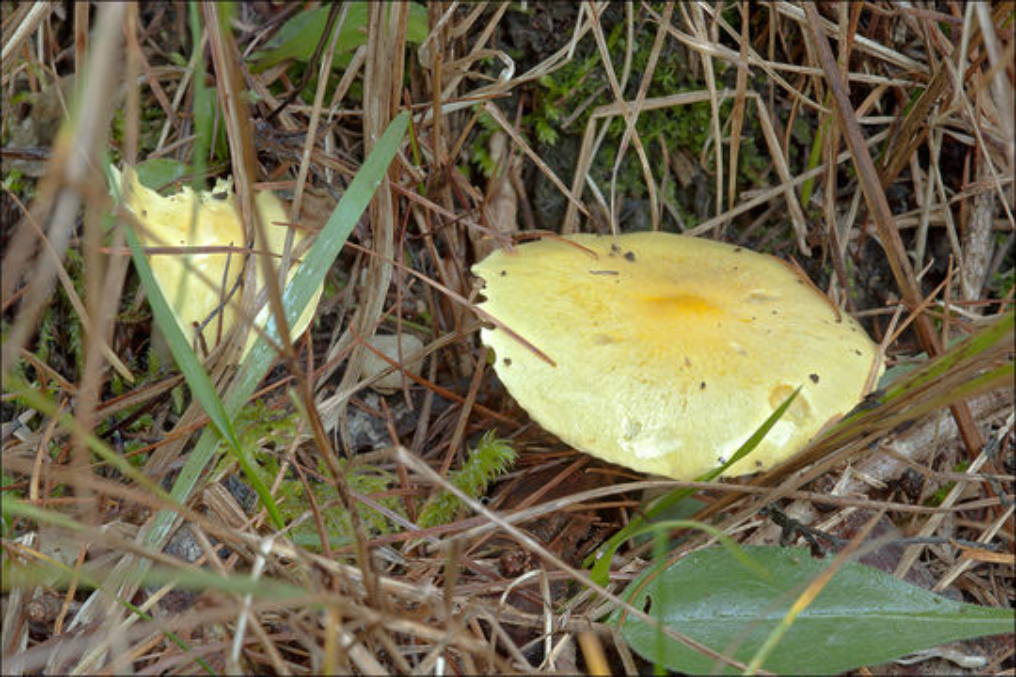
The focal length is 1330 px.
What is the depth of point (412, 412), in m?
0.248
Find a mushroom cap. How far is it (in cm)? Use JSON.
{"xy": [668, 350], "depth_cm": 20.9}
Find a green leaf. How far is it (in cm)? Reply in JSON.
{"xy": [292, 305], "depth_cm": 21.0}
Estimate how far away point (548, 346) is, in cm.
20.8
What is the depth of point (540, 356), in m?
0.206
